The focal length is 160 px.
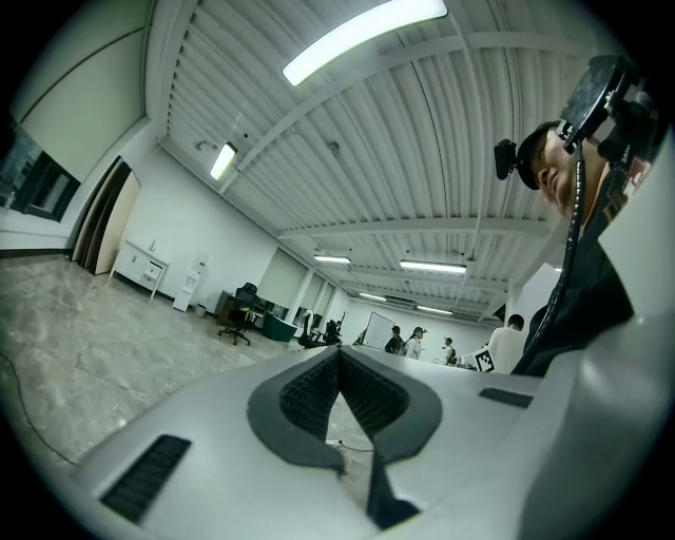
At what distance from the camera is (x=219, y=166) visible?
1.963 metres

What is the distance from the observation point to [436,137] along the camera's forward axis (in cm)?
114.4

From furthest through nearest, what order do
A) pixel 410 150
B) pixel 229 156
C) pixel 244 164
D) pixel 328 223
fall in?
pixel 328 223
pixel 244 164
pixel 229 156
pixel 410 150

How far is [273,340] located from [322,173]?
14.297ft

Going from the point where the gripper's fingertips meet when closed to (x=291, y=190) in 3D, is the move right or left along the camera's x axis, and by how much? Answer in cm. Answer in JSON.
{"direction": "left", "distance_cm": 86.5}

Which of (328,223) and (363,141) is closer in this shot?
(363,141)

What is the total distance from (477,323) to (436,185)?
15.294 ft

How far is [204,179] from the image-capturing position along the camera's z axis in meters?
2.792

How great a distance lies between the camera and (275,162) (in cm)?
217.4

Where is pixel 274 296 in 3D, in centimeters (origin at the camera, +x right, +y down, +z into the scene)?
(-208.1, 89.6, 502.9)

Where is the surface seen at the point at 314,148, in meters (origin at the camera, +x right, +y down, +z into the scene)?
(-0.297, -1.570, 1.757)

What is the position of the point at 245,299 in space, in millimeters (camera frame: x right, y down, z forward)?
(-2095, 662, 3294)

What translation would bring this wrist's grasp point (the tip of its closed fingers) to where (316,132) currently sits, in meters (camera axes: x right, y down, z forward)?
(-0.252, -1.660, 1.407)

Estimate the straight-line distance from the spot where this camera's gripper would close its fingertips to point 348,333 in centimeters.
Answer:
561.3

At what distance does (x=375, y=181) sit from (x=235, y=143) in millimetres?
2330

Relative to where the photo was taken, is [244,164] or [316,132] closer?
[316,132]

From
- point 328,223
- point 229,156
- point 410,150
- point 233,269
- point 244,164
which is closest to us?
point 410,150

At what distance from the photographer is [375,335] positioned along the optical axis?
4089mm

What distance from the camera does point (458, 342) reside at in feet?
13.017

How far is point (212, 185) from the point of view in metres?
2.970

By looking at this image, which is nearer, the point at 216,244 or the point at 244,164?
the point at 244,164

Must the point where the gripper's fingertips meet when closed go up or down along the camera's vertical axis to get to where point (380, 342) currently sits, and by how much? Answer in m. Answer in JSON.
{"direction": "down", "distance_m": 1.937}

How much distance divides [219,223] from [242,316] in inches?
96.59

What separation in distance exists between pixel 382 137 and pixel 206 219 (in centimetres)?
409.8

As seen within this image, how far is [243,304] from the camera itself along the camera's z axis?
10.596 feet

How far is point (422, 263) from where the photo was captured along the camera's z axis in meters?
2.740

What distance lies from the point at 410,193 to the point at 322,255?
2.972 metres
